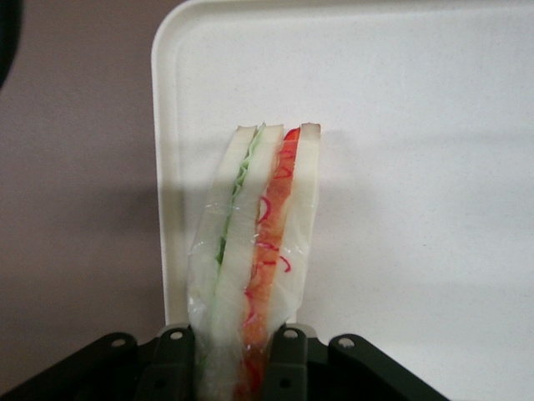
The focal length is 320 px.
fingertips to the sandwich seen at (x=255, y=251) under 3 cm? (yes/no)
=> No
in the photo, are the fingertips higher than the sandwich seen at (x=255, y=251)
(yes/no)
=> No
